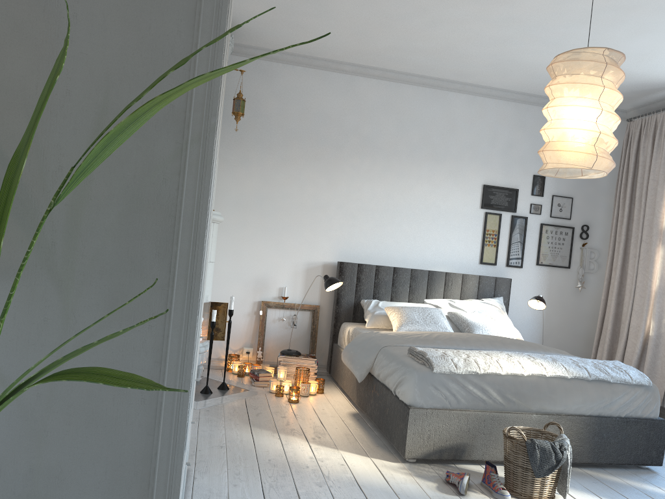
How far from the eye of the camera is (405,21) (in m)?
4.13

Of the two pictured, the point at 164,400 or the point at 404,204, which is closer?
the point at 164,400

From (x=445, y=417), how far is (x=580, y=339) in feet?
10.6

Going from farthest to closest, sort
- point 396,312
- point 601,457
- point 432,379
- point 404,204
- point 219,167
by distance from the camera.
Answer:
point 404,204 → point 219,167 → point 396,312 → point 601,457 → point 432,379

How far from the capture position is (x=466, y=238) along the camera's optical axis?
5.52m

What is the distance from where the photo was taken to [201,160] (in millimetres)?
1377

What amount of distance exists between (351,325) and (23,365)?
12.1 feet

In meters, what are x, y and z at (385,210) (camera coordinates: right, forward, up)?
(0.49, 5.35, 0.46)

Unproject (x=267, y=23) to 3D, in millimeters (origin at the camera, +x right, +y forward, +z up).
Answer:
(-502, 4428, 1817)

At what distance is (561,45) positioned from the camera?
4.27 metres

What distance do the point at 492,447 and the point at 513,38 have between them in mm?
2889

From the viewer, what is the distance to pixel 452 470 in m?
3.15

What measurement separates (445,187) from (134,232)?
443 cm

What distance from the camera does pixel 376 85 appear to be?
5302 millimetres

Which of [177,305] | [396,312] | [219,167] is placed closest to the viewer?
[177,305]

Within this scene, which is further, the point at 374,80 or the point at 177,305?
the point at 374,80

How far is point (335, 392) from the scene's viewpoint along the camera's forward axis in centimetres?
468

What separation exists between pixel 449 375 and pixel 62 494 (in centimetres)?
226

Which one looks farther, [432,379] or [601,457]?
[601,457]

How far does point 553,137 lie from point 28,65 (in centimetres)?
211

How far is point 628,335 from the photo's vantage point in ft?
16.9

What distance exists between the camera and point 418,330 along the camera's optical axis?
451 cm

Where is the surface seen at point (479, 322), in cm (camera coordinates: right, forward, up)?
(121, 473, -51)
